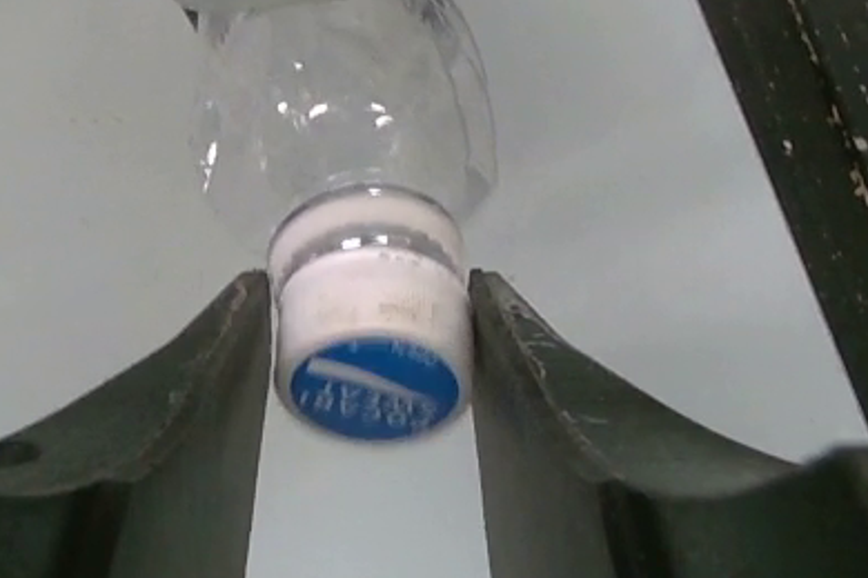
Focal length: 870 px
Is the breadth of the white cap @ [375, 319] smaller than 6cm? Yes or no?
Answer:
yes
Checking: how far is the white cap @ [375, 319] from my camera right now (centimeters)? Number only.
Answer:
12.4
